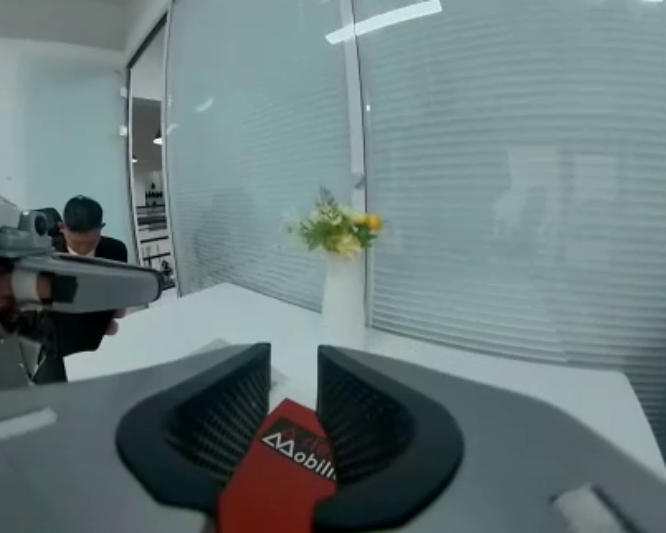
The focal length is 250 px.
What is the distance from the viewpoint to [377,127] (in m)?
0.519

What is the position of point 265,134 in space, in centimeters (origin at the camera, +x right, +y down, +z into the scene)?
(-20.6, -41.1, 68.6)

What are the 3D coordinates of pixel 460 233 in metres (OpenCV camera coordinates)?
(0.268, -0.062, 0.504)

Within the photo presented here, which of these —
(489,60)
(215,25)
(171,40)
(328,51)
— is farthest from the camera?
(171,40)

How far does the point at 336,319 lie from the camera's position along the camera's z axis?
0.513 m

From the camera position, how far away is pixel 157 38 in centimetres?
106.2

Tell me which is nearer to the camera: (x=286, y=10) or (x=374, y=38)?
(x=374, y=38)

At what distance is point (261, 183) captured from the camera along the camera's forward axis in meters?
0.745

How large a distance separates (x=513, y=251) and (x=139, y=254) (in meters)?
2.471

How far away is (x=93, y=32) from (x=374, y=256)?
2824 millimetres

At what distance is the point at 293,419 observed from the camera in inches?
13.55

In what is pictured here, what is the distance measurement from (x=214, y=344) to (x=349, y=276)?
36.3 cm

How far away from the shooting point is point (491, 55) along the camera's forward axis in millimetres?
352

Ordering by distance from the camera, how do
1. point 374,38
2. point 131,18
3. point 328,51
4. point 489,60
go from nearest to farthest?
point 489,60 < point 374,38 < point 328,51 < point 131,18

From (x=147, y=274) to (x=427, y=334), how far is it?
0.590 metres

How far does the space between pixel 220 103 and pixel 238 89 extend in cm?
11.6

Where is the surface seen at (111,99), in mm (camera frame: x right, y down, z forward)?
(-1828, -1344, 1282)

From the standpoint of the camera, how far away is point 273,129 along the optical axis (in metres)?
0.665

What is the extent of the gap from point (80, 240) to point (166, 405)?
3.874 ft

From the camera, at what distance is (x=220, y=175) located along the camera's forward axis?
33.34 inches

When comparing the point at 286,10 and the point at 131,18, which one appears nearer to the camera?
the point at 286,10

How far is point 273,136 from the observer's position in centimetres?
67.2

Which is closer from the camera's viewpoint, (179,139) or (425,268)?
(425,268)
